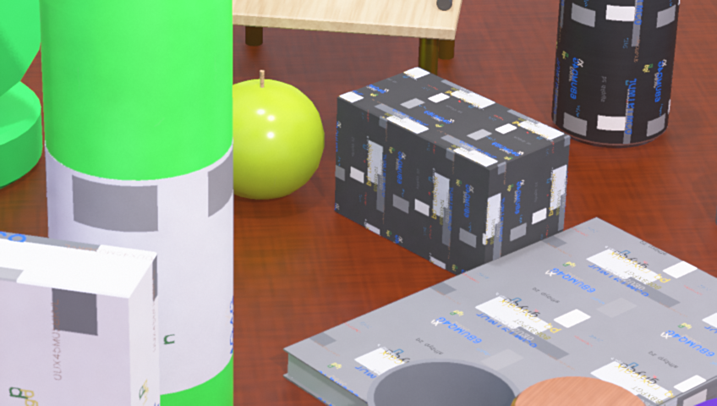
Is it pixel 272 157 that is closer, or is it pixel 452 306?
pixel 452 306

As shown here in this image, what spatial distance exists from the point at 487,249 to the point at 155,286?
0.338 meters

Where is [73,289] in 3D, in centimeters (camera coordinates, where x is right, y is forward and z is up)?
(-11.6, 94.1, -3.5)

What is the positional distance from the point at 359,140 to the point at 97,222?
11.39 inches

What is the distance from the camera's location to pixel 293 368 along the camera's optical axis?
46.94 inches

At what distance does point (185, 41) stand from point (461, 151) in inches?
10.90

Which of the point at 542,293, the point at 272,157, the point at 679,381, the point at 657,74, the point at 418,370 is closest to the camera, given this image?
the point at 418,370

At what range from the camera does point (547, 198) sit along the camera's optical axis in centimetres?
129.5

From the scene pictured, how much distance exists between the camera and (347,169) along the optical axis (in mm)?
1341

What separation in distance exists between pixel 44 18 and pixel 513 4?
0.660 meters

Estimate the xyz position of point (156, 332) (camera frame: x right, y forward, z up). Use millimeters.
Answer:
(-86, 985, -55)

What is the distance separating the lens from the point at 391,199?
1319 millimetres

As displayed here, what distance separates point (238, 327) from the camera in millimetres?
1242

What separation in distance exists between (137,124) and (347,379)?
0.201m

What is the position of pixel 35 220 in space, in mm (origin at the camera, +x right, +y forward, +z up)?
(-187, 1344, -10)

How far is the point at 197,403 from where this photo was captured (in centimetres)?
111.9

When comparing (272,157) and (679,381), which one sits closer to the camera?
(679,381)

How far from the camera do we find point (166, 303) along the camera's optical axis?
1.084m

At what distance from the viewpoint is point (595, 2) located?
4.601ft

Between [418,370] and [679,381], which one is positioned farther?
[679,381]

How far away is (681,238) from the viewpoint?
134.3 centimetres

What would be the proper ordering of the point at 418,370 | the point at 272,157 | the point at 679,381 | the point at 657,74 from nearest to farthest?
the point at 418,370 < the point at 679,381 < the point at 272,157 < the point at 657,74

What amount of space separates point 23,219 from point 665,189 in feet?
1.260
